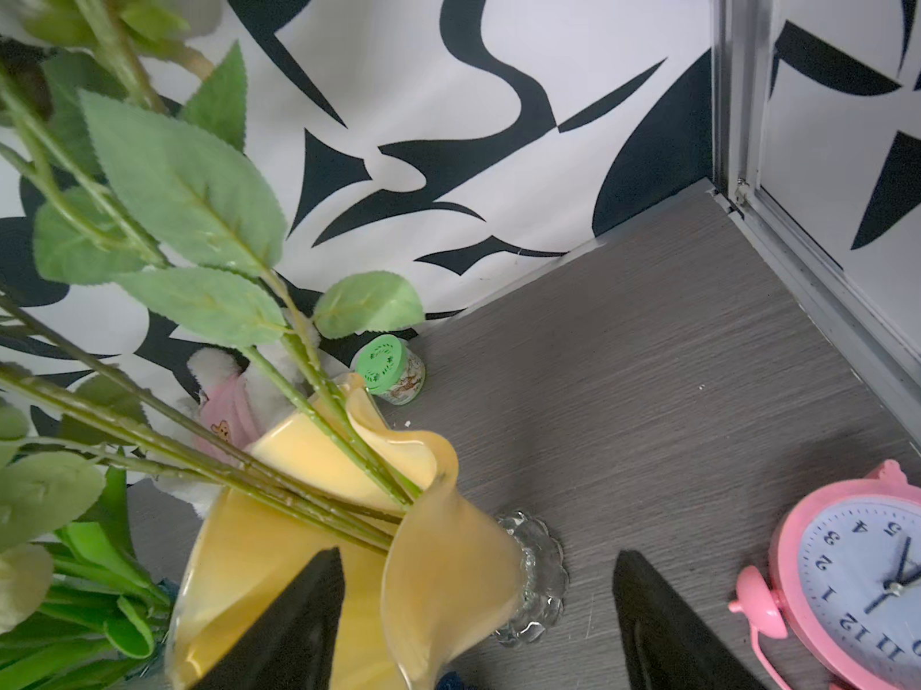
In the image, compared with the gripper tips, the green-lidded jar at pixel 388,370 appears higher.
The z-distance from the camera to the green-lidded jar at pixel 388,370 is 43.8 cm.
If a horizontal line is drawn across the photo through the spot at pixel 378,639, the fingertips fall above it.
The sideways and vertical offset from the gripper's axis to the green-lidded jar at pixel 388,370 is 12.2 cm to the left and 12.9 cm down.
